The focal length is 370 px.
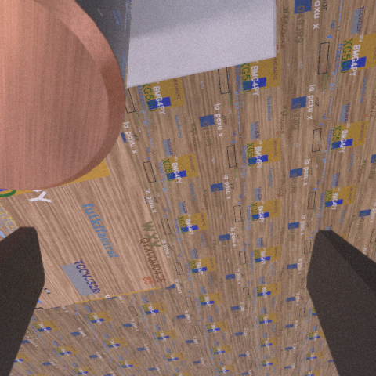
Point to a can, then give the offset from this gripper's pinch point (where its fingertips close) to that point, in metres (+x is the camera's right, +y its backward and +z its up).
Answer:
(24, 87), offset (-0.037, 0.011, 0.043)

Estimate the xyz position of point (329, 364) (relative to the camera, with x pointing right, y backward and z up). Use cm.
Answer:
(80.4, -213.1, -100.0)

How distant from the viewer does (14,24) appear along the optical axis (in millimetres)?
81

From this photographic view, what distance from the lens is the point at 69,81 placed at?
91 millimetres

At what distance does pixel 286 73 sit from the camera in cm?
91.7

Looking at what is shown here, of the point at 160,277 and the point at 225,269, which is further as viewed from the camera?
the point at 225,269

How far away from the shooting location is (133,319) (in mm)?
1620

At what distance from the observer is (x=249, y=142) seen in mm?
1044

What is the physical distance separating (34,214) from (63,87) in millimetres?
218

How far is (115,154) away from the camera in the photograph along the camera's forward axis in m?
0.255

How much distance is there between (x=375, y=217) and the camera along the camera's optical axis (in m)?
1.312

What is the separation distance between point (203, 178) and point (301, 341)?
4.066ft

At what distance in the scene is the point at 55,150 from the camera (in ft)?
0.341

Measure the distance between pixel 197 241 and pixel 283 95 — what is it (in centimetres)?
59.2

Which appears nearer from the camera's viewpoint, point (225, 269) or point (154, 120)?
point (154, 120)

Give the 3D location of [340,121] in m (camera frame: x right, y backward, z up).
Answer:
(0.415, -1.027, 0.183)

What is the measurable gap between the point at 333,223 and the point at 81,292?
113.2cm
